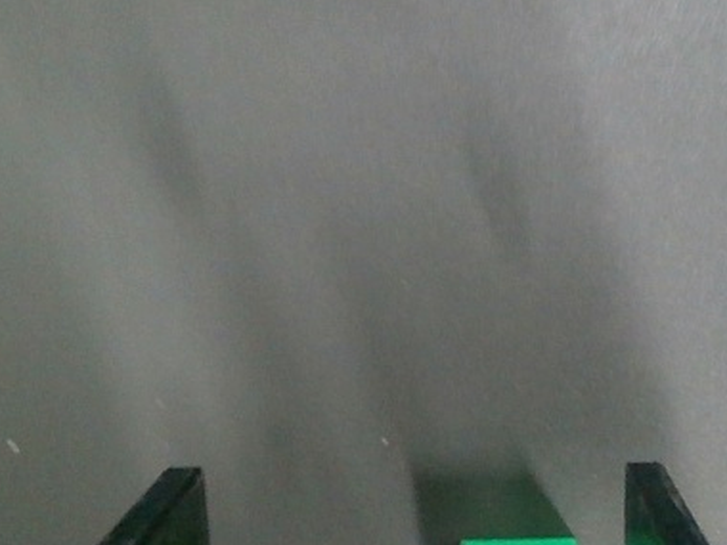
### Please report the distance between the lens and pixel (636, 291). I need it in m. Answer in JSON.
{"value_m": 0.201}

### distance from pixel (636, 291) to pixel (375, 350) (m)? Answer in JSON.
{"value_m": 0.078}

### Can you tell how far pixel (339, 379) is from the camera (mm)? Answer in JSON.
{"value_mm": 227}

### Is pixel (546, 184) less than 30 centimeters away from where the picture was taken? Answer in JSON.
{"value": true}

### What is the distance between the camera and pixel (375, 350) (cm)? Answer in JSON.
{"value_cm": 22.3}

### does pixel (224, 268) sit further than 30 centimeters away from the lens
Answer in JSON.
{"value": false}

